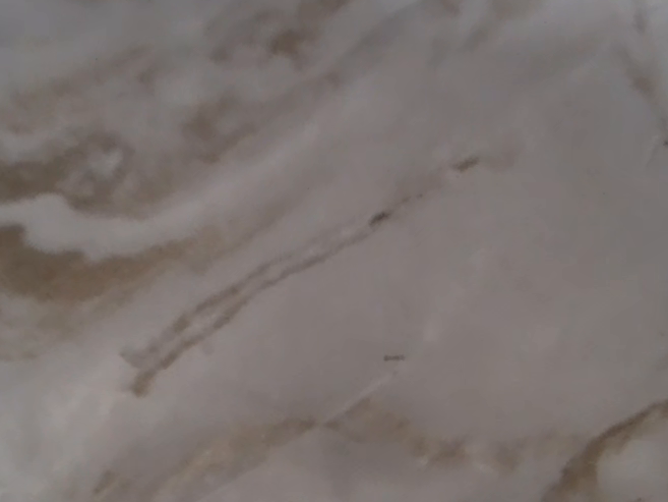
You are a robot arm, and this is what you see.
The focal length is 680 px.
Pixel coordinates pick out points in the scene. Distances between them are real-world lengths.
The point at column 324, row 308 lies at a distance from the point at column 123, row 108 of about 3 cm.
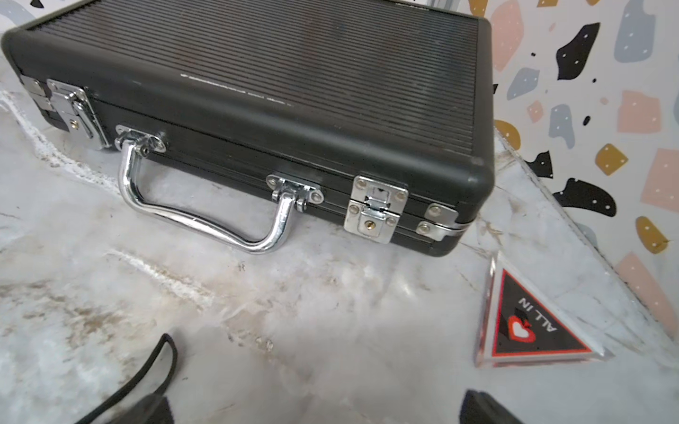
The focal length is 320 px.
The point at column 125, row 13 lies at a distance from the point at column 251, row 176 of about 15 cm.
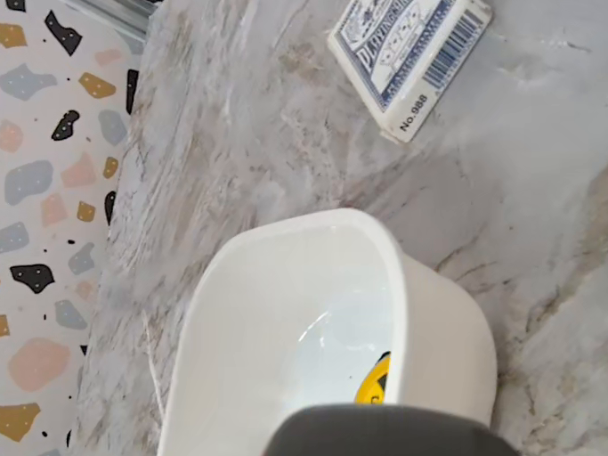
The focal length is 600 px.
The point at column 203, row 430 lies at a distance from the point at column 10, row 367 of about 48 cm.
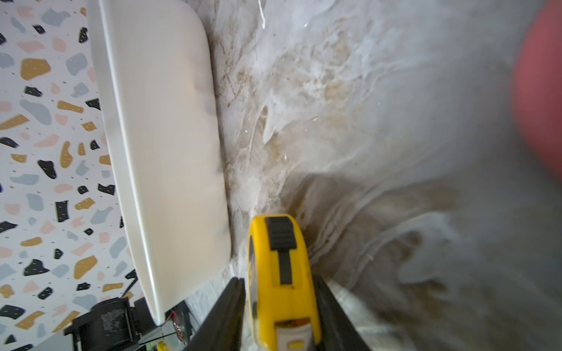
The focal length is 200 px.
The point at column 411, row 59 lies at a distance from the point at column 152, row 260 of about 16 cm.
